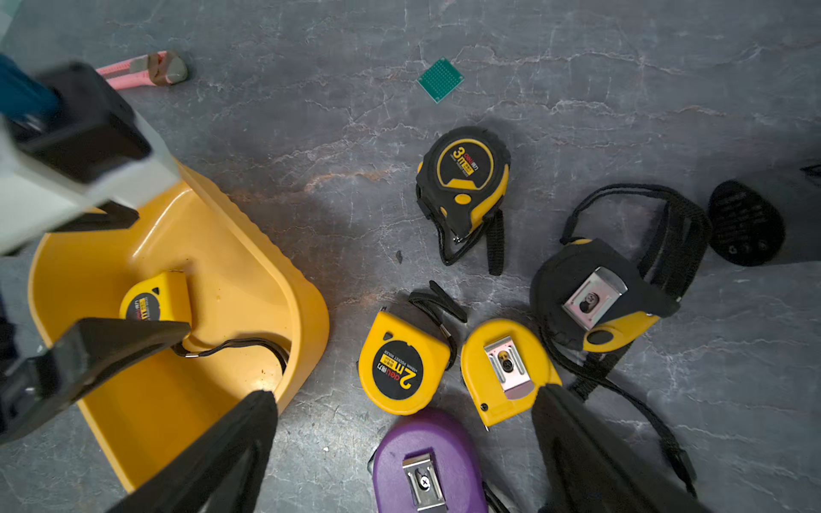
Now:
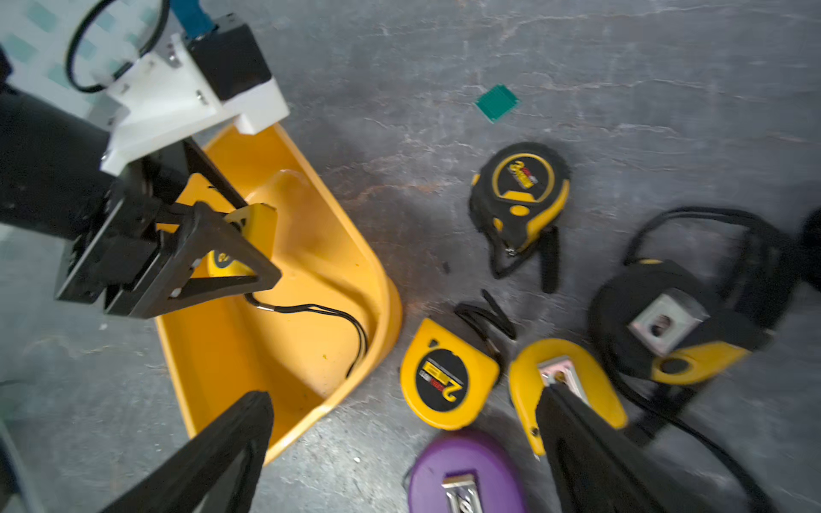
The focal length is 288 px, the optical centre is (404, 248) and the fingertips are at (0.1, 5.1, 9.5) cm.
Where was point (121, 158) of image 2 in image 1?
out of view
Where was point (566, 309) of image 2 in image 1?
[511, 288]
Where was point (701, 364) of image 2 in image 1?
[623, 333]
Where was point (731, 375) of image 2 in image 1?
[648, 335]
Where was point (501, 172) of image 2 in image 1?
[444, 159]
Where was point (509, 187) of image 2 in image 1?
[452, 175]
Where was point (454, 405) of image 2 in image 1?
[411, 392]
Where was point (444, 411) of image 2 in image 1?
[402, 399]
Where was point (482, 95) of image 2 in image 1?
[425, 71]
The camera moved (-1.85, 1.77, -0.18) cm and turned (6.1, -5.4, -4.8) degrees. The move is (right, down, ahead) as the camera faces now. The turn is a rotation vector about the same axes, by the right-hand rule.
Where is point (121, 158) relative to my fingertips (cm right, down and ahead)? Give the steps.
Same point in image 1: out of view, so can't triangulate
Depth by eye ≈ 14.2 cm
Right of the camera ≈ -14.0 cm
Down from the camera ≈ -4.1 cm
From the fingertips = (right, down, depth) − fingertips = (-14.0, -4.1, 14.2) − (0.1, 5.1, 9.5) = (-14.1, -9.2, 4.7) cm
If I closed now, would that point be between the fingertips? no
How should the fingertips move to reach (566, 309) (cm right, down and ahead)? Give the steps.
Same point in image 1: (511, 288)
Lens distortion: small
Corrected for the turn = (511, 288) rotated by (-6.1, 5.4, 4.8) degrees = (541, 333)
Disparity in x = 541 − 566 = -25 px
Pixels from centre = 541 − 404 = 137 px
Depth = (focal length × move right − pixels from centre × move ahead) / disparity = (288 × (-1.85) − 137 × (-0.18)) / (-25) = (-532.8 − (-24.66)) / (-25) = -508.14 / (-25) = 20.3 cm
Right of the camera ≈ 11.5 cm
Down from the camera ≈ 4.0 cm
From the fingertips = (right, down, depth) − fingertips = (11.5, 4.0, 20.3) − (0.1, 5.1, 9.5) = (11.4, -1.1, 10.8) cm
If I closed now, would that point be between the fingertips? no
